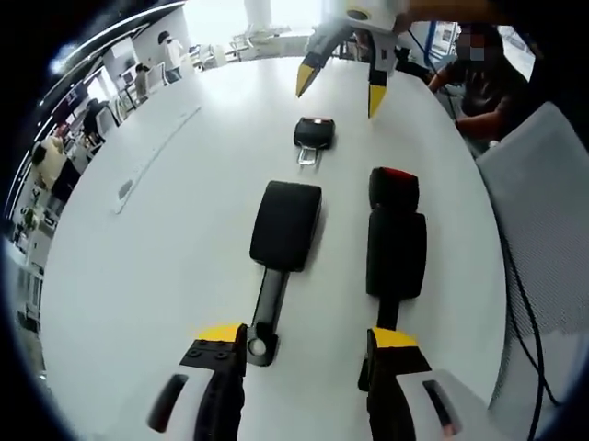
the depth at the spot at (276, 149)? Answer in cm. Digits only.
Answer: 22.8
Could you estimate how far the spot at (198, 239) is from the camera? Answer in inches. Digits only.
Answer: 6.9
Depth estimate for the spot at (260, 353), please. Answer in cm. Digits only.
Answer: 12.9
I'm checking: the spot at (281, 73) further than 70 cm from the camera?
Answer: No.
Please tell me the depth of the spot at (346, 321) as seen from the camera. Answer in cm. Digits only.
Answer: 14.2
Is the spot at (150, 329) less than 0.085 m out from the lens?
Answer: No.
